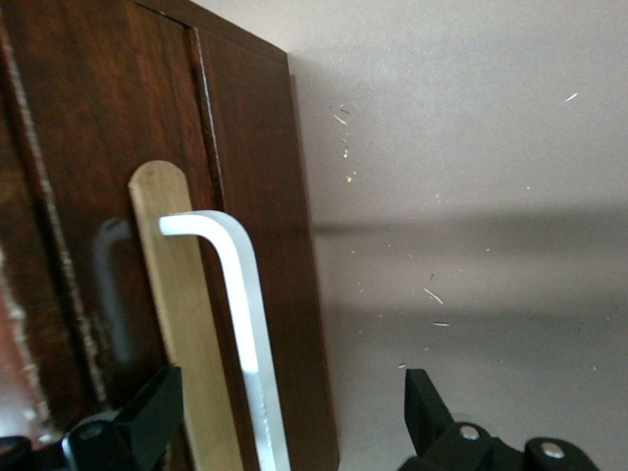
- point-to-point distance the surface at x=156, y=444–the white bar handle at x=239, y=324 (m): 0.048
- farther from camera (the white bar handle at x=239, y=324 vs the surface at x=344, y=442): surface at x=344, y=442
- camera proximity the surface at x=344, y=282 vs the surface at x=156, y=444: surface at x=156, y=444
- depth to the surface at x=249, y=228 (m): 0.207
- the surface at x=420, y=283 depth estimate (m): 0.276
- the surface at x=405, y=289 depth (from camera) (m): 0.281
